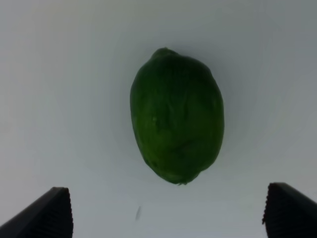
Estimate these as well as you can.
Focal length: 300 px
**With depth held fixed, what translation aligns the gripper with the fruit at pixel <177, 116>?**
right 0.005 meters, up 0.015 meters

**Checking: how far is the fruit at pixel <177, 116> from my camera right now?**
0.160 meters

